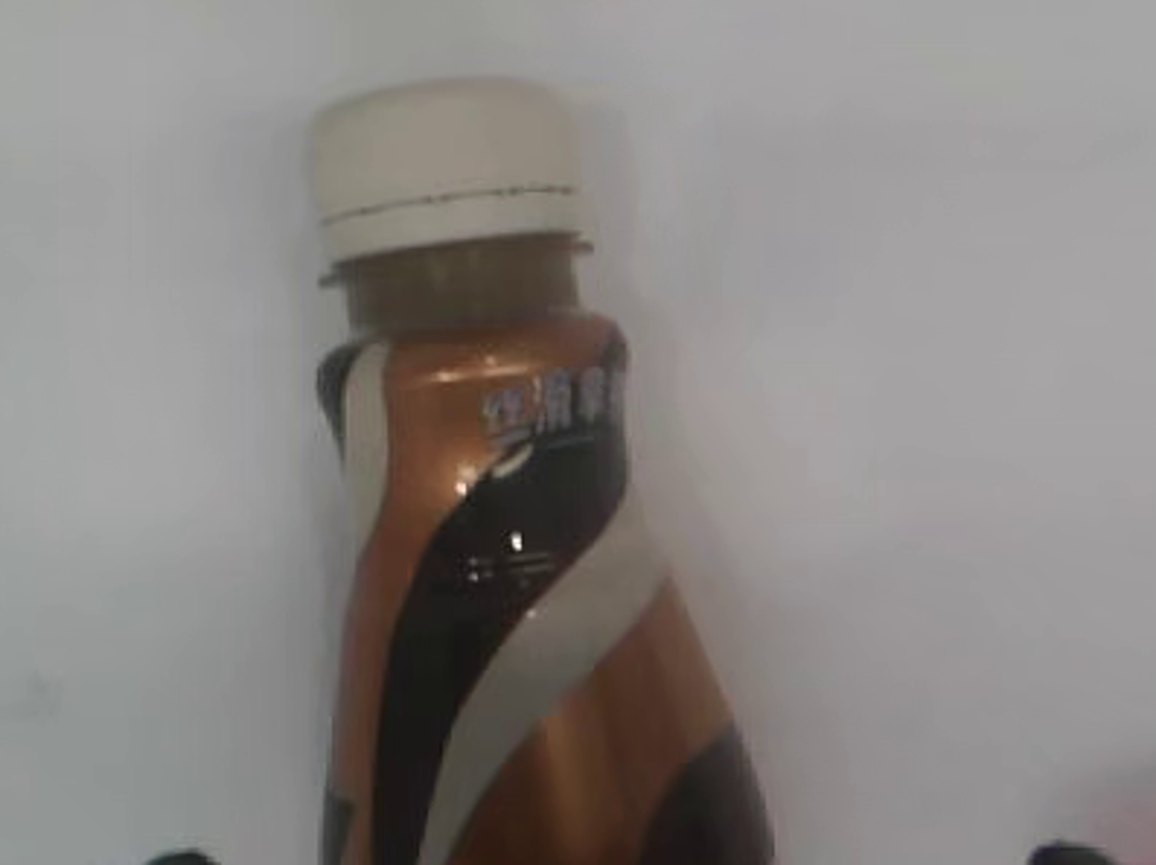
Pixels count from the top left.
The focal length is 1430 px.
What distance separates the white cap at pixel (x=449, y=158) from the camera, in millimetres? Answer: 153mm
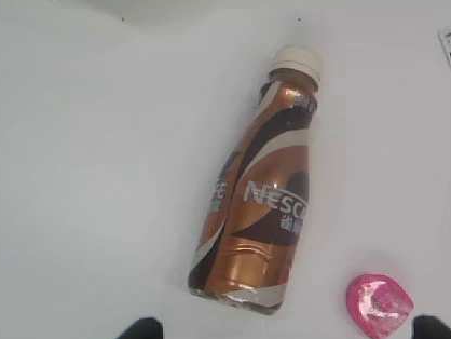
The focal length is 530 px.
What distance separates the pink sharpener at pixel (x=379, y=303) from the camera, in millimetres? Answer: 343mm
